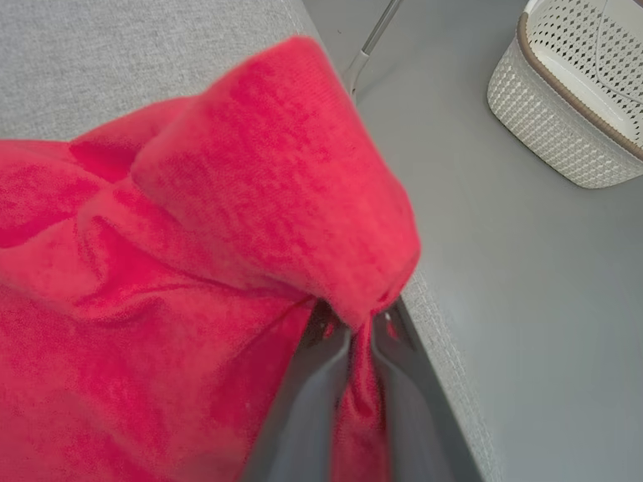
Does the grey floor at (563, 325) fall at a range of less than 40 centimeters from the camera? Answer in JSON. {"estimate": false}
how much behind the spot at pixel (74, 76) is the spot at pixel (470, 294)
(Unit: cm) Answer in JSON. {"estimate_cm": 43.8}
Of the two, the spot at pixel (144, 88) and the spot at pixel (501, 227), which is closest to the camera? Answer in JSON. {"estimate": "spot at pixel (144, 88)"}
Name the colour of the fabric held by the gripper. The fabric is bright pinkish red.
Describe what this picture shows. A dark gripper pinches a piece of bright red, velvety fabric over a grey textile surface, with a cream perforated basket on the grey floor nearby.
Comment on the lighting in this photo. Bright, soft and fairly even.
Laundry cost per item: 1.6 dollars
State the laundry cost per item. The laundry cost per item is 1.6 dollars.
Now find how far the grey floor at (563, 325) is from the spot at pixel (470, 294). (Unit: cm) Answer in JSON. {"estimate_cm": 17.0}
